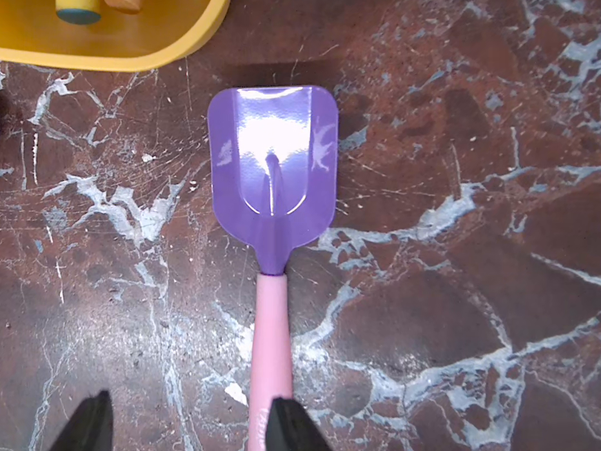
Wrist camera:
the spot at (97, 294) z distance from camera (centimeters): 27.5
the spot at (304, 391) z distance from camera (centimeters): 29.0
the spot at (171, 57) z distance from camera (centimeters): 18.2
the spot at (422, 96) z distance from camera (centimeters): 25.5
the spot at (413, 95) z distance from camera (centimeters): 25.4
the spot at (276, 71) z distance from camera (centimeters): 24.9
